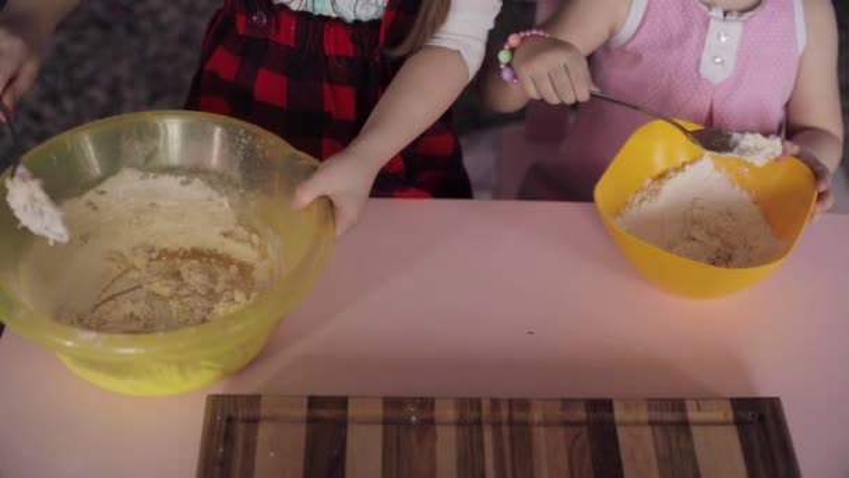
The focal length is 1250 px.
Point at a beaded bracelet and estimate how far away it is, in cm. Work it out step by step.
Location: (510, 49)
Opposite edges: (501, 77), (528, 30)
Size in pixels = √((528 - 501)² + (77 - 30)²) = 54 px
Actual size ≈ 4.9 cm
Depth = focal length × actual size / size in pixels = 1250 × 4.9 / 54 = 113.4 cm
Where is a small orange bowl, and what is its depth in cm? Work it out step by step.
Location: (670, 153)
Opposite edges: (595, 192), (805, 225)
Size in pixels = √((805 - 595)² + (225 - 192)²) = 213 px
Actual size ≈ 18.0 cm
Depth = focal length × actual size / size in pixels = 1250 × 18.0 / 213 = 105.6 cm
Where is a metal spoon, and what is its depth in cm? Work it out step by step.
Location: (694, 136)
Opposite edges: (591, 92), (733, 147)
Size in pixels = √((733 - 591)² + (147 - 92)²) = 152 px
Actual size ≈ 13.0 cm
Depth = focal length × actual size / size in pixels = 1250 × 13.0 / 152 = 106.9 cm
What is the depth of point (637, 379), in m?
0.968
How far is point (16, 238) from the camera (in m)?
0.909
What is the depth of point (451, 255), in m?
1.039
